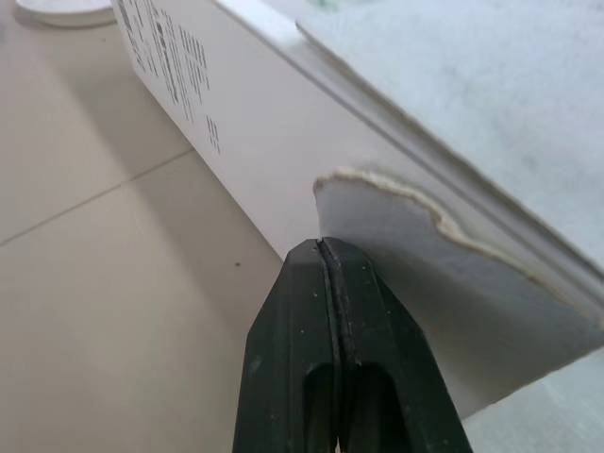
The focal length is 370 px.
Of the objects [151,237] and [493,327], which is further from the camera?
[151,237]

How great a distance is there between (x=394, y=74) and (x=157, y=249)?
0.115 m

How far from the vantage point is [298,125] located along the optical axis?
0.293 ft

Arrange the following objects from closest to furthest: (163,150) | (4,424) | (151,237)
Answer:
(4,424) → (151,237) → (163,150)

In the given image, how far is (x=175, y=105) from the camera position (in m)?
0.173

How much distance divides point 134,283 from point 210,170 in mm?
64

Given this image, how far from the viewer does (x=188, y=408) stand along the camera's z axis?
0.112 metres

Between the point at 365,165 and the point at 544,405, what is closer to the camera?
the point at 365,165

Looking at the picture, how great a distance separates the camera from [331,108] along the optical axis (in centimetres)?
7.7

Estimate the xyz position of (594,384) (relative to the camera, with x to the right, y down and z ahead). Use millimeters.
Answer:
(99, 54, 123)

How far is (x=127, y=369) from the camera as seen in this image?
11.9 cm

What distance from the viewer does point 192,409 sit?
112 mm

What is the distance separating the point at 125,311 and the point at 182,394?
0.125 feet

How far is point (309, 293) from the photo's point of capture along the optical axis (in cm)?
7.0

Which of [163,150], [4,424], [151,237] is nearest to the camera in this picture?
[4,424]

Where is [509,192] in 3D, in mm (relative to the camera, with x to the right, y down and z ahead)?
(33, -5, 58)

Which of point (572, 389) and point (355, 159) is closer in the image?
point (355, 159)

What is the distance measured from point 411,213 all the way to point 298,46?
0.045m

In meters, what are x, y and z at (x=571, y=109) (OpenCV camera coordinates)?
(0.055, -0.023, 0.074)

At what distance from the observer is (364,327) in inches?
2.49

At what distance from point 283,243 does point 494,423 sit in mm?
90

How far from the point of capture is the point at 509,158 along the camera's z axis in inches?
2.45

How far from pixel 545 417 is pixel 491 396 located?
0.199 ft
